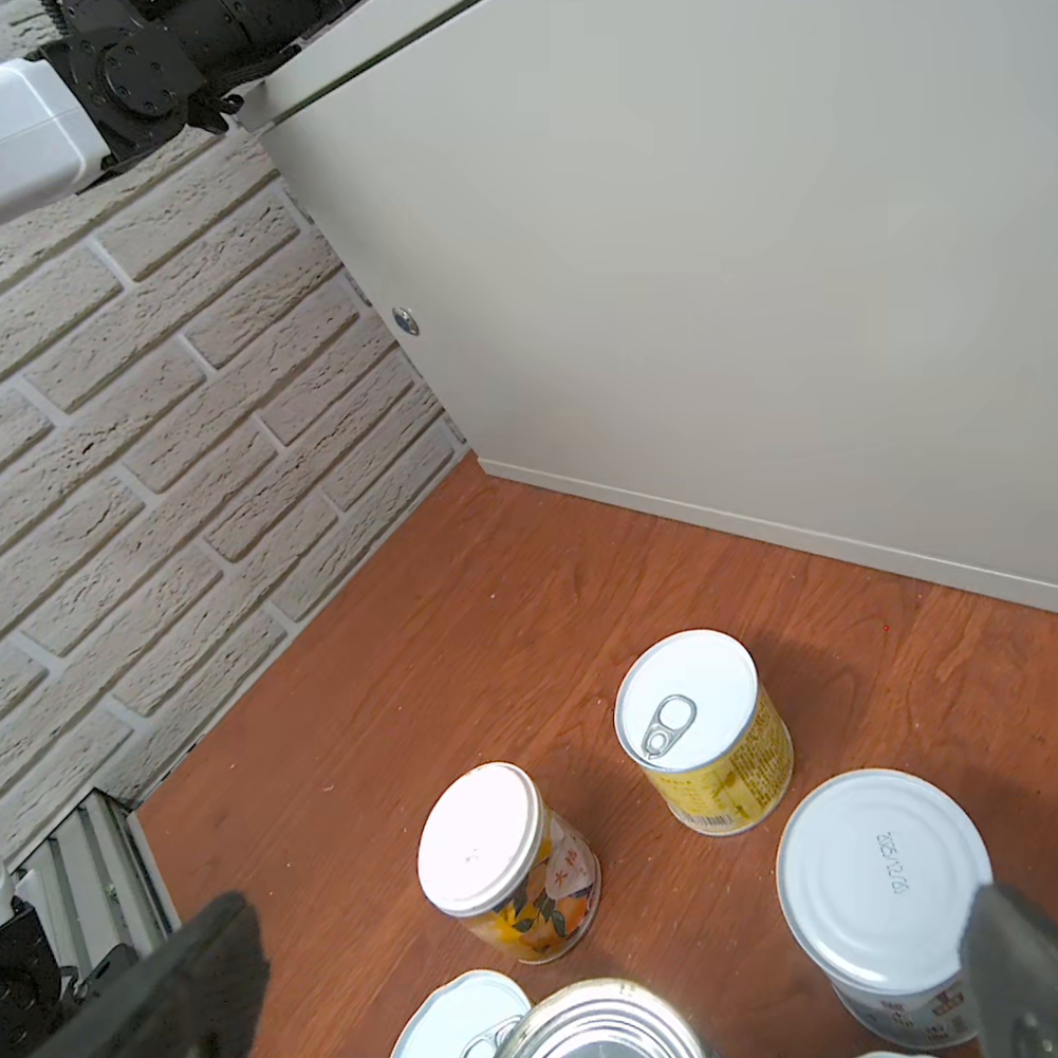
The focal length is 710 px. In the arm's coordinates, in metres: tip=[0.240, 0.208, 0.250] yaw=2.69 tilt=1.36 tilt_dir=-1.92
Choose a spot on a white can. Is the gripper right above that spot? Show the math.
White can: at (880, 846)
Going straight down, the gripper lands: below the image
Gap right in the image ≈ 0.023 m
Gap up in the image ≈ 0.089 m
Image right, in the arm's axes = (cos(yaw), sin(yaw)) = (cos(2.69), sin(2.69)) = (-0.900, 0.436)
Image up, in the arm's axes = (-sin(yaw), cos(yaw)) = (-0.436, -0.900)
Move = gap right × image right + gap up × image up = 0.023 × (-0.900, 0.436) + 0.089 × (-0.436, -0.900) = (-0.060, -0.070) m
Goal = tip + move = (0.240, 0.208) + (-0.060, -0.070) = (0.180, 0.138) m
Distance to move = √((-0.060)² + (-0.070)²) = 0.092 m
Lined up (within 0.02 m)? 0.092 ≥ 0.02, so no
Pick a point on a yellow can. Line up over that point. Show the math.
Yellow can: at (704, 736)
Going straight down, the gripper lands: below the image
Gap right in the image ≈ -0.040 m
Gap up in the image ≈ 0.154 m
Image right, in the arm's axes = (cos(yaw), sin(yaw)) = (cos(2.69), sin(2.69)) = (-0.900, 0.436)
Image up, in the arm's axes = (-sin(yaw), cos(yaw)) = (-0.436, -0.900)
Move = gap right × image right + gap up × image up = -0.040 × (-0.900, 0.436) + 0.154 × (-0.436, -0.900) = (-0.031, -0.156) m
Goal = tip + move = (0.240, 0.208) + (-0.031, -0.156) = (0.209, 0.052) m
Distance to move = √((-0.031)² + (-0.156)²) = 0.159 m
Lined up to begin with (within 0.02 m)? 0.159 ≥ 0.02, so no
